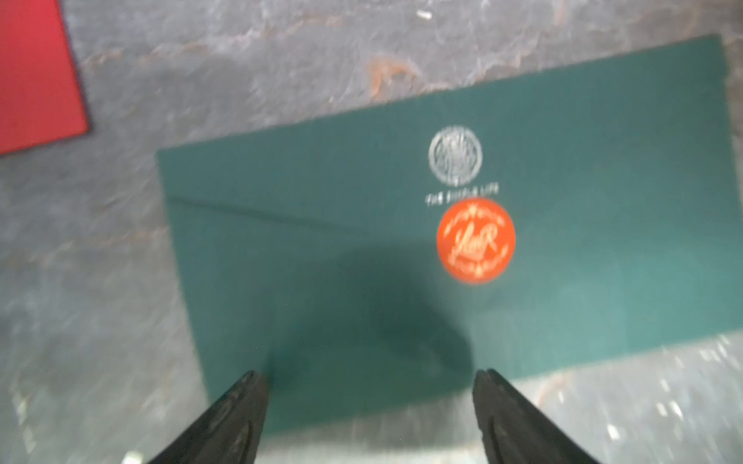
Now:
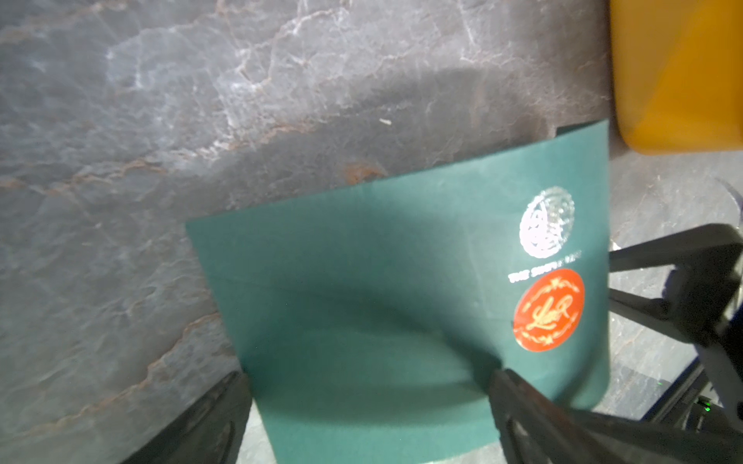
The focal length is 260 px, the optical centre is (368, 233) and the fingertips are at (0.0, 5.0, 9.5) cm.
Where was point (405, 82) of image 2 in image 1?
out of view
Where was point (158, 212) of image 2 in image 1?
[199, 86]
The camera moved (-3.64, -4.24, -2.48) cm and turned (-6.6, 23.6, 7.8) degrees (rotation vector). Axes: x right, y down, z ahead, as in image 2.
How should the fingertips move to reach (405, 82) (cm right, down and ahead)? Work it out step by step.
In image 1: out of view, so can't triangulate
Estimated depth ≈ 11.3 cm
Right of the camera ≈ 1.6 cm
Down from the camera ≈ -6.2 cm
Offset = (right, down, depth) − fingertips = (1.6, -6.2, 11.3) − (0.0, 5.0, 9.5) = (1.6, -11.2, 1.8) cm
Is that point where the fingertips would close? no
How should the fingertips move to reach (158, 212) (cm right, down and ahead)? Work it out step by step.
In image 1: (199, 86)
Lens distortion: small
Without the rotation = (199, 86) rotated by (6.6, -23.6, -7.8) degrees = (-108, -10)
Shift in x = -108 − 158 = -266 px
Pixels from centre = -108 − 368 = -476 px
Depth = (focal length × move right − pixels from centre × move ahead) ÷ shift = (260 × (-3.64) − (-476) × (-2.48)) ÷ (-266) = (-946.4 − 1180.48) ÷ (-266) = -2126.88 ÷ (-266) = 8.0 cm
Right of the camera = (x − centre x) × depth ÷ focal length = (158 − 368) × 8.0 ÷ 260 = -6.5 cm
Down from the camera = (y − centre y) × depth ÷ focal length = (212 − 233) × 8.0 ÷ 260 = -0.6 cm
Offset = (right, down, depth) − fingertips = (-6.5, -0.6, 8.0) − (0.0, 5.0, 9.5) = (-6.5, -5.6, -1.5) cm
Is that point where the fingertips would close? no
